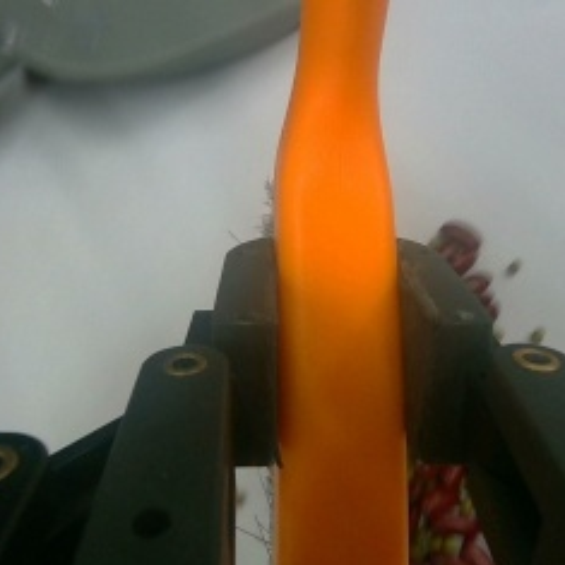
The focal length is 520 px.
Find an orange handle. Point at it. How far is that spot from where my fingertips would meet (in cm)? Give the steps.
Where the fingertips would meet: pixel (331, 328), depth: about 11.2 cm
Orange handle: pixel (342, 474), depth: about 8.4 cm
Forward = object depth - fingertip depth = 8.4 - 11.2 = -2.8 cm
Right of the fingertips: about 0.0 cm
Down from the fingertips: about 2.1 cm
Total distance = sqrt(forward^2 + right^2 + down^2) = sqrt((-2.8)^2 + 0.0^2 + 2.1^2) = 3.5 cm
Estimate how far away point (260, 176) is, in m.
0.234
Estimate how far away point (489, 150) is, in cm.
21.2
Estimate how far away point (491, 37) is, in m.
0.230
